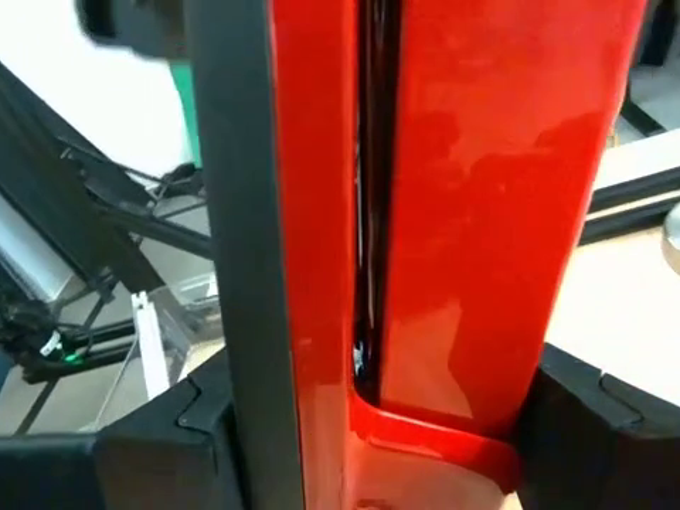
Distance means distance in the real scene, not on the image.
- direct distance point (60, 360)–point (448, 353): 792 mm.
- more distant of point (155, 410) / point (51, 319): Point (51, 319).
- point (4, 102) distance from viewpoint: 435 mm.
